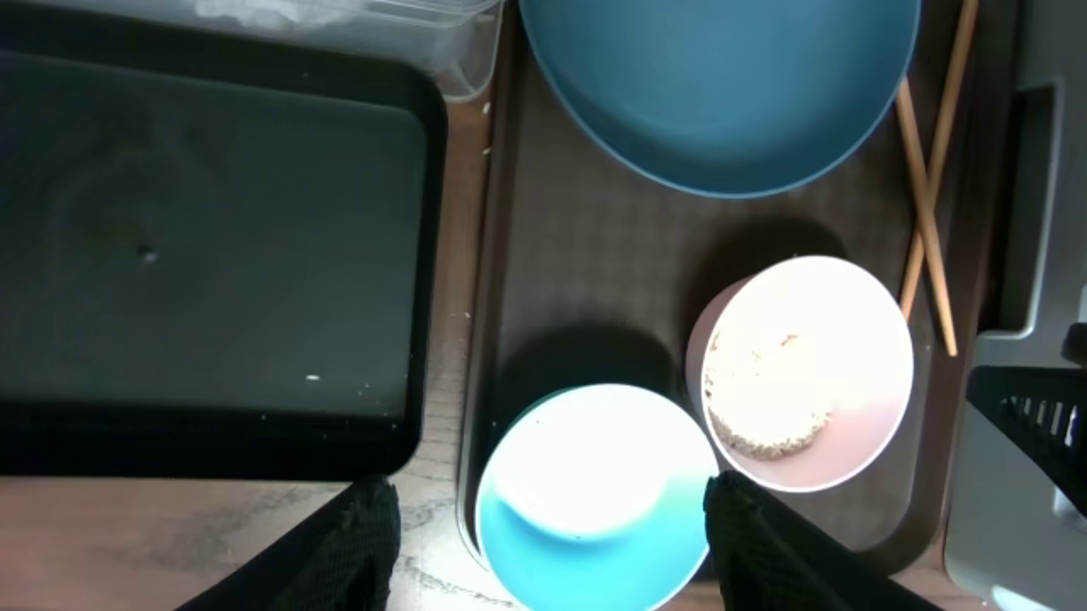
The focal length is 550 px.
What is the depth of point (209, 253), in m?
0.262
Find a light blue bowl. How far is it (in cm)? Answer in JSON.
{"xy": [731, 92], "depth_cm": 30.3}
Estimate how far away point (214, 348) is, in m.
0.266
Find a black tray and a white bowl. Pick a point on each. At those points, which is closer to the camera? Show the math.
Black tray: at (221, 162), depth ≈ 26.0 cm
White bowl: at (817, 296), depth ≈ 29.7 cm
Compare the depths: 26.0 < 29.7
Answer: black tray
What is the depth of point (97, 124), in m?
0.249
